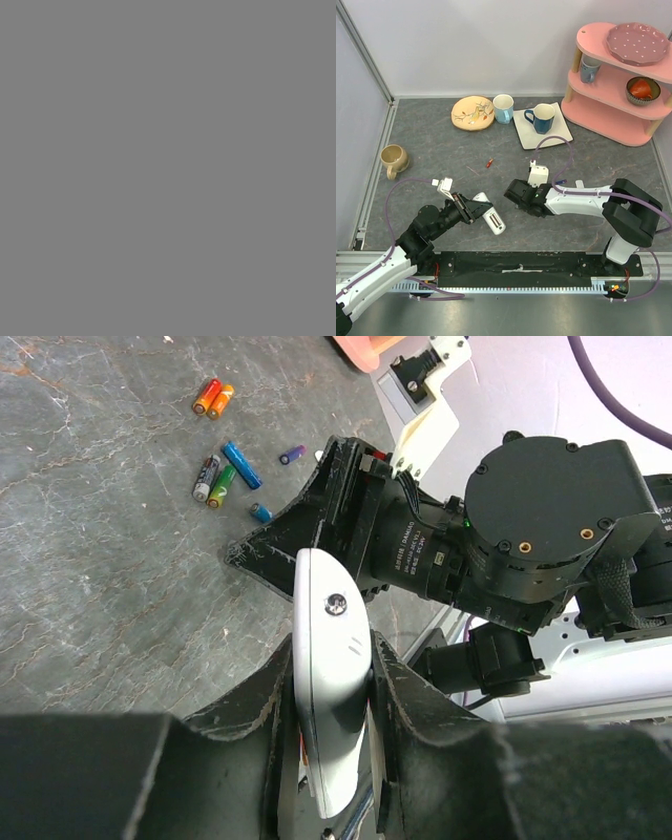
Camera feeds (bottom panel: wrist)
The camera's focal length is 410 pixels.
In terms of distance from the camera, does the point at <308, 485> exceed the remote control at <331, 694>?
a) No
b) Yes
b

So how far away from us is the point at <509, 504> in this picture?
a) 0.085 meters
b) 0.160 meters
b

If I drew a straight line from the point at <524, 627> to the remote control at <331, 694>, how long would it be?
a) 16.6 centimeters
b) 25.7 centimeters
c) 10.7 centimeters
a

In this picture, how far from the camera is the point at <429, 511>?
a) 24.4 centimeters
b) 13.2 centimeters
a

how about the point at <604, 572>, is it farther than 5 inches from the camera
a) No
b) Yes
b

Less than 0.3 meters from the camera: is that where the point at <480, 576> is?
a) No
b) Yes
b

